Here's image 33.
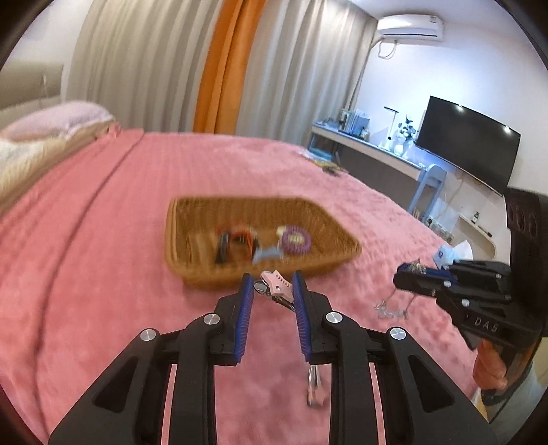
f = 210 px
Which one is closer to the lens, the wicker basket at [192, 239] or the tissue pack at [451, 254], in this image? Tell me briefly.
Going with the wicker basket.
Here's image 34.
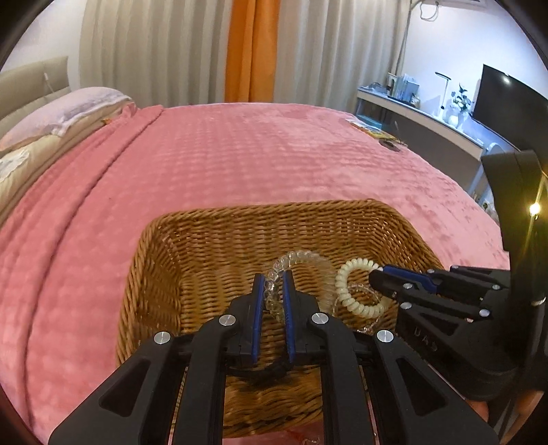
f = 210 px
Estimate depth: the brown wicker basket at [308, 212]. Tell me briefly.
I'd say 22.1cm.
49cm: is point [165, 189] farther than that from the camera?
No
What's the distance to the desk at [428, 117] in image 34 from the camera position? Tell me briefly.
I'd say 99.8cm.
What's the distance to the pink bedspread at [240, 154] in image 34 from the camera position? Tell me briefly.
Somewhere near 45.1cm.
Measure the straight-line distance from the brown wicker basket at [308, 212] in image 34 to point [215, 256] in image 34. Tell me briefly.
Just about 10.8cm.
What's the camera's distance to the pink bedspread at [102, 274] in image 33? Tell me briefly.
That's 21.8cm.
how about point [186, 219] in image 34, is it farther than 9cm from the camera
Yes
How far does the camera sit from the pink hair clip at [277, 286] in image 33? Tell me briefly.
12.5cm, roughly.
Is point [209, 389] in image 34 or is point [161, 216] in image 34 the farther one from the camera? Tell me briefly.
Point [161, 216] in image 34 is the more distant one.
